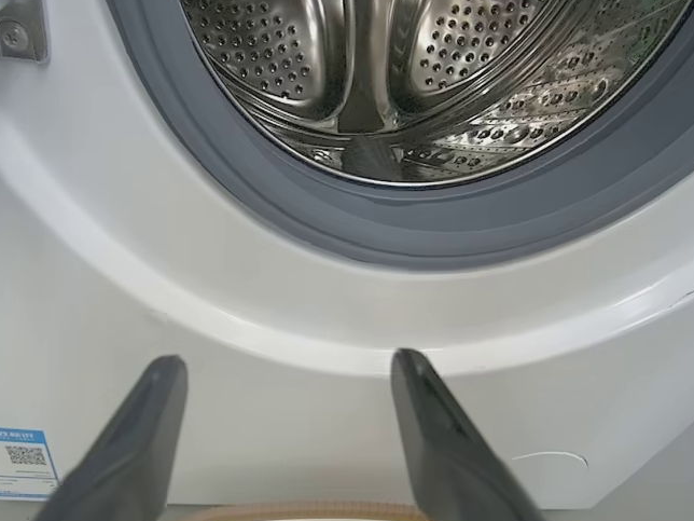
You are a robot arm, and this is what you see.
- what is distance of the point at (678,64) to the camera
- About 0.305 m
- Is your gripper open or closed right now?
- It's open
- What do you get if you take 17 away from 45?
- 28
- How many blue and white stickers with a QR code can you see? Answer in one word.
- One
- Depth estimate for the matt grey rubber gasket @ (435,228), please.
- About 0.317 m
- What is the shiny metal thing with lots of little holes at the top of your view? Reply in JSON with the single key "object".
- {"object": "washing machine drum"}
